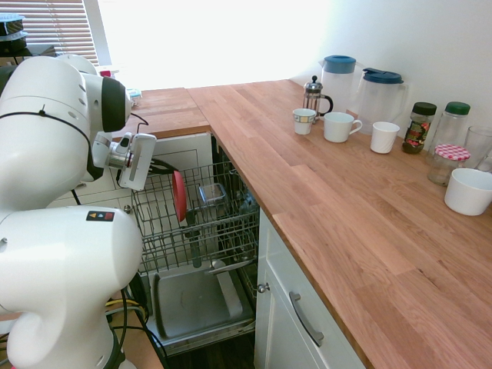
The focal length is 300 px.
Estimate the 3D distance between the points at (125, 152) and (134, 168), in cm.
6.9
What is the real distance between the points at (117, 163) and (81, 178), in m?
0.141
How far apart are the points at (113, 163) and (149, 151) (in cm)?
12.1
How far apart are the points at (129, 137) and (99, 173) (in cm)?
16.6
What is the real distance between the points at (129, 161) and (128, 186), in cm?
9.2
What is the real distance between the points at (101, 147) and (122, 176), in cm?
16.3
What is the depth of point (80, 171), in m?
0.835
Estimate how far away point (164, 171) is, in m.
1.064
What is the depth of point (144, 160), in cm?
102.6
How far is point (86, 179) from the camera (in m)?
0.867
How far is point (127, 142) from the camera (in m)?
0.981
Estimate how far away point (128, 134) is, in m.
0.984
